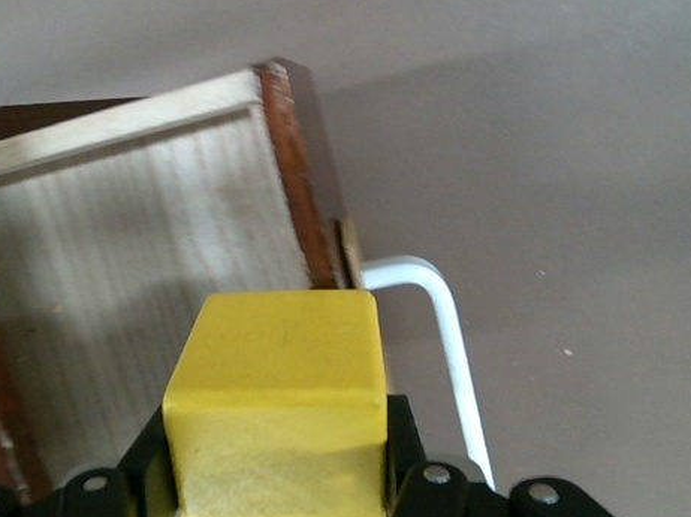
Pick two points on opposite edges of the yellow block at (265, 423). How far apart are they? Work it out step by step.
Real size ≈ 4.7 cm
Edges: (166, 423), (386, 423)
Apparent size = 386 - 166 = 220 px
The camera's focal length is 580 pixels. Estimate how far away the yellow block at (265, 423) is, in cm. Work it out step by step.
Depth = focal length · real size / apparent size = 580 · 4.7 / 220 = 12.4 cm
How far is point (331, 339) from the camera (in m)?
0.139
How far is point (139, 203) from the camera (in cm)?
23.5
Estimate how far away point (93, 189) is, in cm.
23.3
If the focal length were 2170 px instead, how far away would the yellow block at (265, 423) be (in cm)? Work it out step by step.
Depth = focal length · real size / apparent size = 2170 · 4.7 / 220 = 46.4 cm
